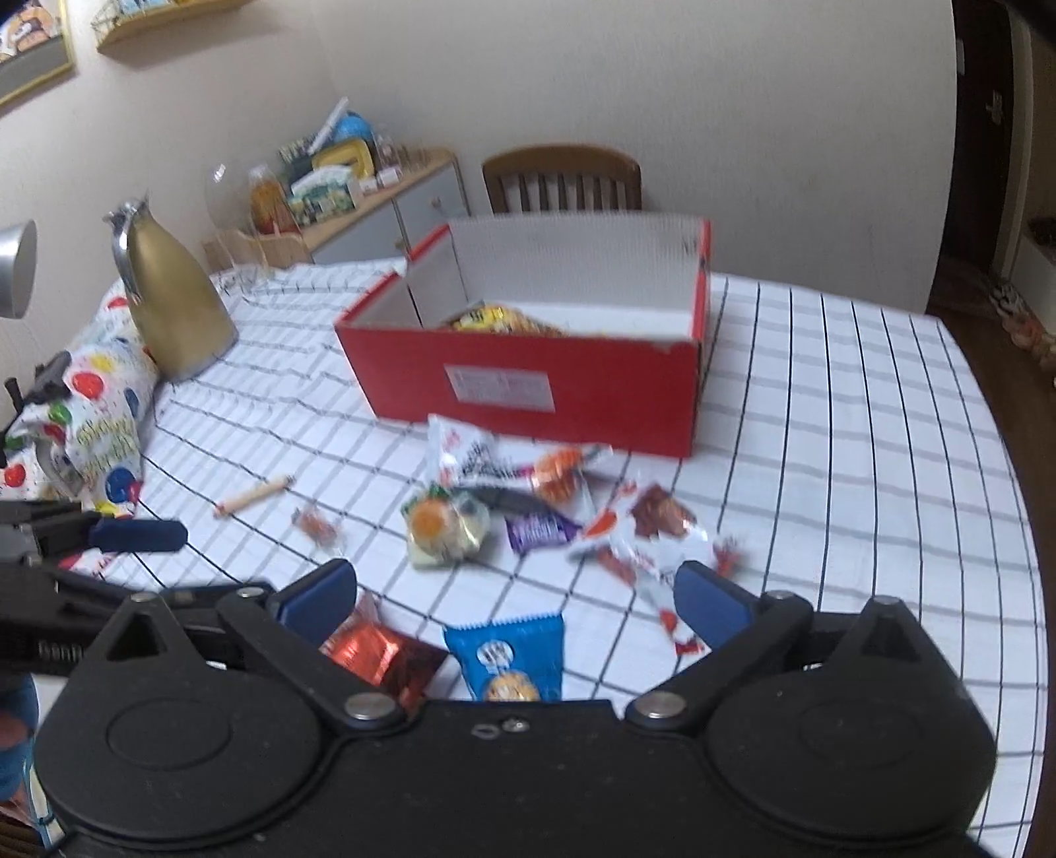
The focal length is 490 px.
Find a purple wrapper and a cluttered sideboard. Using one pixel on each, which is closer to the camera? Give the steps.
Purple wrapper: at (538, 532), depth ≈ 31.6 cm
Cluttered sideboard: at (390, 198), depth ≈ 97.8 cm
Compare the depths: 31.6 < 97.8
Answer: purple wrapper
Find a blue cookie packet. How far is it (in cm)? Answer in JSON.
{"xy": [512, 657], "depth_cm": 24.4}
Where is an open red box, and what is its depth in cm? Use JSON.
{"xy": [529, 382], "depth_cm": 33.6}
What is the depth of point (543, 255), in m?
0.49
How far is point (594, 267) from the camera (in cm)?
47.5
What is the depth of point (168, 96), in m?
0.66
